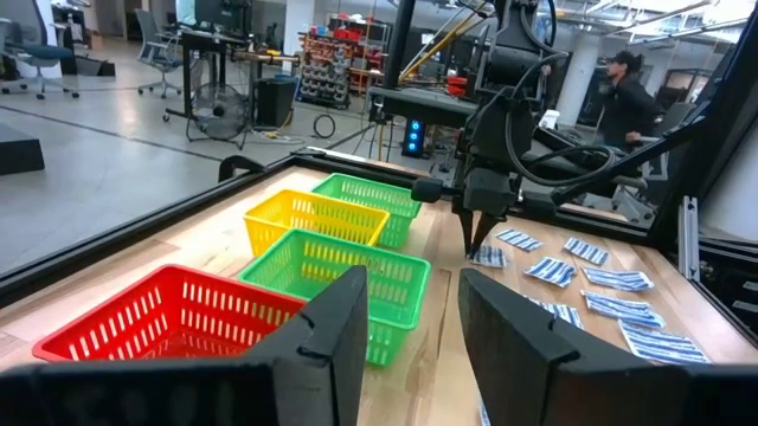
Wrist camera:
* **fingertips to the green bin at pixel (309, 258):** 13.1 in.
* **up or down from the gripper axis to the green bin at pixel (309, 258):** Down.
